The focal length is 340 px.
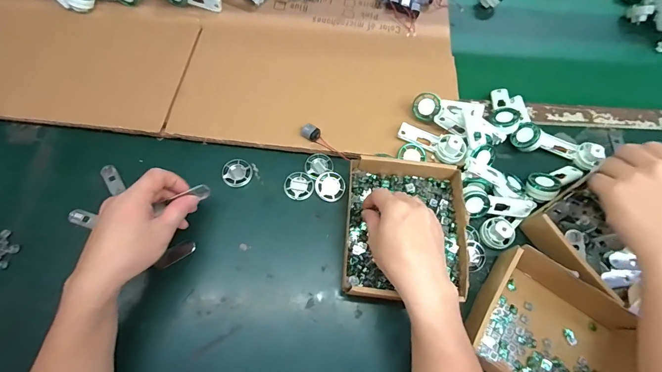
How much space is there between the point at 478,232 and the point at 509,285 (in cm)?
7.4

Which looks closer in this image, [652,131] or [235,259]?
[235,259]

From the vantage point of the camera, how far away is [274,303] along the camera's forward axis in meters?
0.409

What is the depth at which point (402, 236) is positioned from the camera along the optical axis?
0.329m

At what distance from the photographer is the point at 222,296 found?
40.8cm

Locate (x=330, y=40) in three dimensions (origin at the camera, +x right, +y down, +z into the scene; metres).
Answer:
(0.000, -0.250, 0.584)

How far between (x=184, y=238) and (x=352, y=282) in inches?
8.55

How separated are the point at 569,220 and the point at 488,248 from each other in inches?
4.29

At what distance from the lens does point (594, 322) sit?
16.41 inches

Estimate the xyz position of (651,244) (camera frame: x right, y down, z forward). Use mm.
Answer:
(312, 57, 331)

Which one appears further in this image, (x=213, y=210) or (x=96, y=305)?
(x=213, y=210)

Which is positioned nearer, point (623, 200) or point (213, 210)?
point (623, 200)

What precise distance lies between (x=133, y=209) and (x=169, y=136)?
6.63 inches

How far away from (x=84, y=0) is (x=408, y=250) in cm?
63.7

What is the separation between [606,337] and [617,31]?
0.597m

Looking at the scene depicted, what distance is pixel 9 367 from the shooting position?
15.56 inches

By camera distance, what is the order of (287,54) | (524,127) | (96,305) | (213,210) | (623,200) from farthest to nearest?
(287,54) → (524,127) → (213,210) → (623,200) → (96,305)

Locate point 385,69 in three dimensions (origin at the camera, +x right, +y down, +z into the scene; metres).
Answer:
(0.092, -0.194, 0.569)

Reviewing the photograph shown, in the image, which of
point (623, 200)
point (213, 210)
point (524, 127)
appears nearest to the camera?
point (623, 200)

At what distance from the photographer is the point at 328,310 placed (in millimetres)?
408

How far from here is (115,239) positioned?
0.317 m

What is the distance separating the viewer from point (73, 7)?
0.556 meters

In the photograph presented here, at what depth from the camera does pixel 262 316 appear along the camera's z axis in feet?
1.321
